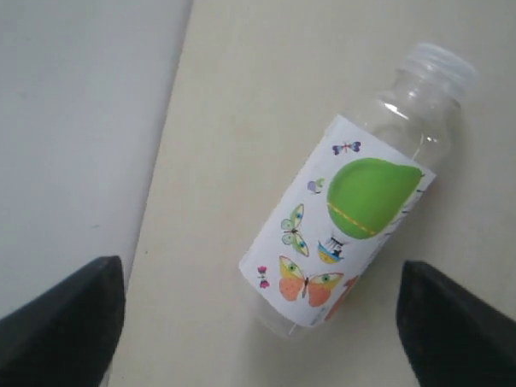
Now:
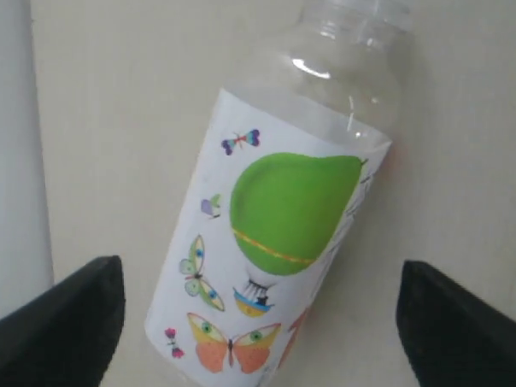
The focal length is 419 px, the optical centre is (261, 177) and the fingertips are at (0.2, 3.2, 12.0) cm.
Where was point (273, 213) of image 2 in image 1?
[358, 195]
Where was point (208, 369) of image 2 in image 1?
[285, 298]
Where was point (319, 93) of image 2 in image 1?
[401, 128]
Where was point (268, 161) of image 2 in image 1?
[362, 161]
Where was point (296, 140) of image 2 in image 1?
[385, 151]
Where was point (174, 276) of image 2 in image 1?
[275, 230]
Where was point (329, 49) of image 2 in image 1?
[411, 103]
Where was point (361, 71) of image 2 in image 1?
[429, 120]
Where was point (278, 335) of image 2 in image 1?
[339, 283]
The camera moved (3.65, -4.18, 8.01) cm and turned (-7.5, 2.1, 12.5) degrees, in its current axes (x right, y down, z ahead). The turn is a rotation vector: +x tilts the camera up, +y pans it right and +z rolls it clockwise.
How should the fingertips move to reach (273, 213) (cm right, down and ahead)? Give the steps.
Match in image 1: (358, 195)
Lens distortion: small
Corrected for the turn = (358, 195) rotated by (7.5, -2.1, -12.5) degrees = (338, 121)
Disparity in y = 121 − 213 = -92 px
Pixels from centre = 121 − 177 = -56 px
Depth = (focal length × move down − pixels from centre × move ahead) ÷ disparity = (419 × (-4.18) − (-56) × 8.01) ÷ (-92) = (-1751.42 − (-448.56)) ÷ (-92) = -1302.86 ÷ (-92) = 14.2 cm
Right of the camera = (x − centre x) × depth ÷ focal length = (273 − 261) × 14.2 ÷ 419 = 0.4 cm
Down from the camera = (y − centre y) × depth ÷ focal length = (213 − 177) × 14.2 ÷ 419 = 1.2 cm
Offset = (right, down, depth) − fingertips = (0.4, 1.2, 14.2) − (0.2, 3.2, 12.0) = (0.2, -2.0, 2.2) cm
Between the fingers? no
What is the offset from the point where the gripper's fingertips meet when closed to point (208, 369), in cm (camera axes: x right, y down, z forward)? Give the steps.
Match in image 1: (285, 298)
Lens distortion: small
Corrected for the turn = (285, 298) rotated by (7.5, -2.1, -12.5) degrees = (288, 235)
Disparity in y = 235 − 369 = -134 px
Pixels from centre = 235 − 177 = 58 px
Depth = (focal length × move down − pixels from centre × move ahead) ÷ disparity = (419 × (-4.18) − 58 × 8.01) ÷ (-134) = (-1751.42 − 464.58) ÷ (-134) = -2216 ÷ (-134) = 16.5 cm
Right of the camera = (x − centre x) × depth ÷ focal length = (208 − 261) × 16.5 ÷ 419 = -2.1 cm
Down from the camera = (y − centre y) × depth ÷ focal length = (369 − 177) × 16.5 ÷ 419 = 7.6 cm
Offset = (right, down, depth) − fingertips = (-2.1, 7.6, 16.5) − (0.2, 3.2, 12.0) = (-2.3, 4.4, 4.5) cm
Between the fingers? no
